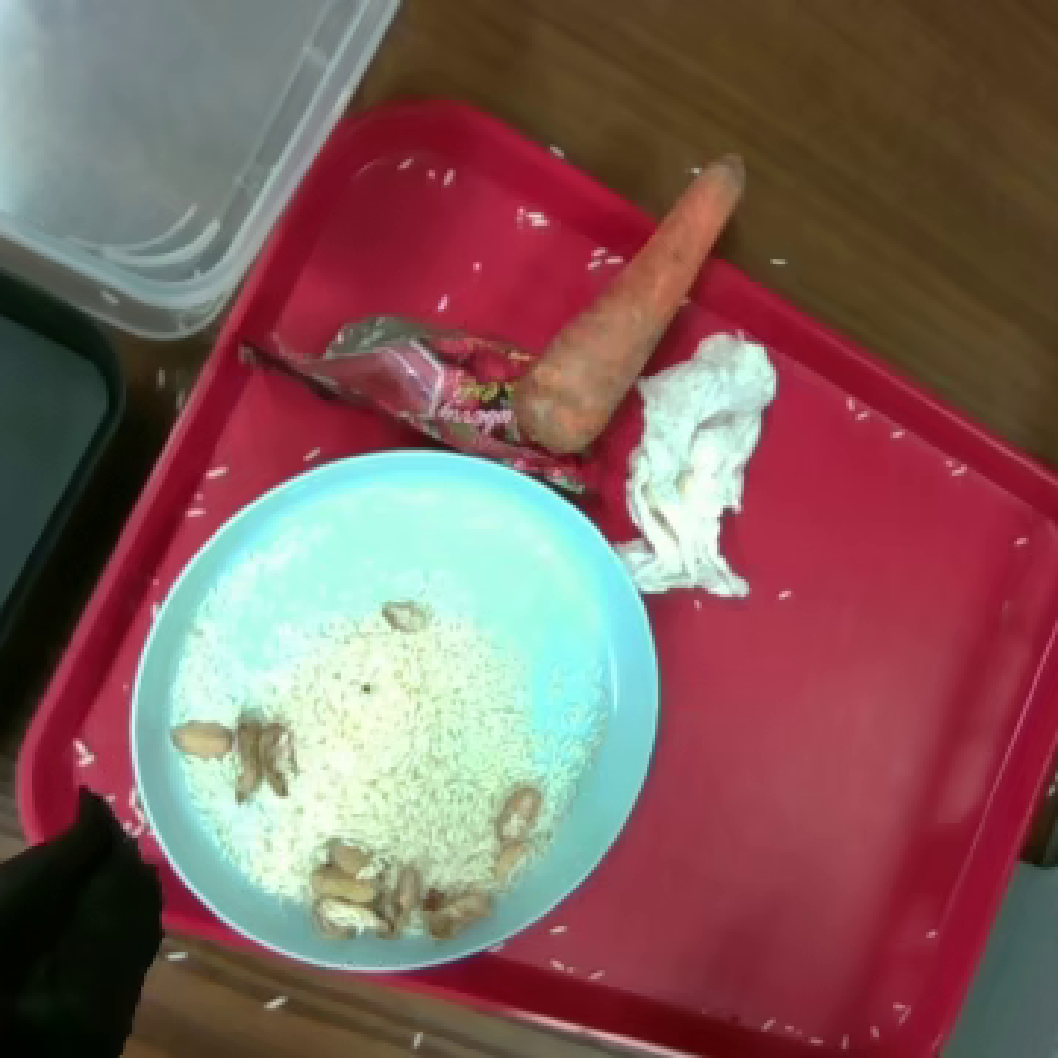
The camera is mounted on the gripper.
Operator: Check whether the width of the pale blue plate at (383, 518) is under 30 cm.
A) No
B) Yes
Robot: B) Yes
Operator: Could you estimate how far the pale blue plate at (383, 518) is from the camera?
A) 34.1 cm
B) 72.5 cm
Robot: A) 34.1 cm
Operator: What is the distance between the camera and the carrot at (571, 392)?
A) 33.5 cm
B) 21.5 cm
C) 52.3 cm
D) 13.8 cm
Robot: A) 33.5 cm
